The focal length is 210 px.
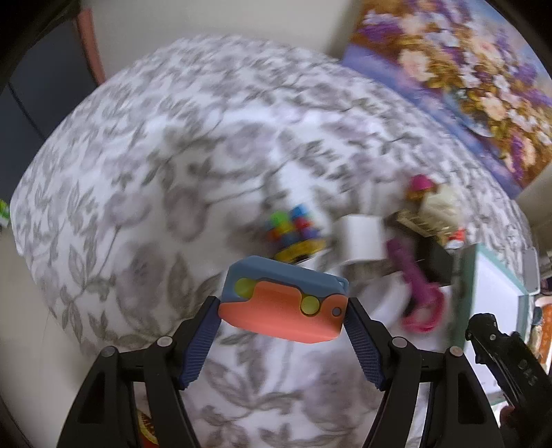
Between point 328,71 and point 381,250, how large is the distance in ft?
1.24

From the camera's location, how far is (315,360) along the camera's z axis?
165 millimetres

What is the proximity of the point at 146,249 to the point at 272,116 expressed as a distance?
0.721 ft

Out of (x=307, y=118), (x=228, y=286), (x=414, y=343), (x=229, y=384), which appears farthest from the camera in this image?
(x=307, y=118)

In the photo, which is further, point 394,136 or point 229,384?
point 394,136

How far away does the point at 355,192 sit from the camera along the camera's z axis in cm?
22.4

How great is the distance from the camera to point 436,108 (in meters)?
0.30

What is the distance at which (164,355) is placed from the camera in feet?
0.20

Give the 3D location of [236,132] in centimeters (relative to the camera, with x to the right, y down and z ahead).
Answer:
(-5.3, -13.5, 23.1)

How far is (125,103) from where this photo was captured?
0.24 m

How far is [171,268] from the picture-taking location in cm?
17.5

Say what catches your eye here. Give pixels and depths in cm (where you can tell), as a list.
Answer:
- multicoloured brick toy [293,235]: 16.5 cm
- white plug adapter [361,238]: 17.9 cm
- floral cloth [144,164]: 20.4 cm
- tray [465,292]
- purple tube [407,264]: 18.7 cm
- pink band [426,315]

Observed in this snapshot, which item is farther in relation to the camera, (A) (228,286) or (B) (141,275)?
(B) (141,275)

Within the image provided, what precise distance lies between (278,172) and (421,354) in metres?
0.21

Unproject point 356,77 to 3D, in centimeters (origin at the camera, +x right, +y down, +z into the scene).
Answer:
(16.2, -34.8, 32.6)

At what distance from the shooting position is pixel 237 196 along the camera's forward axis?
204 mm

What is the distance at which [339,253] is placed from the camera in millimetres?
195

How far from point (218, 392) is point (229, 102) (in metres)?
0.35
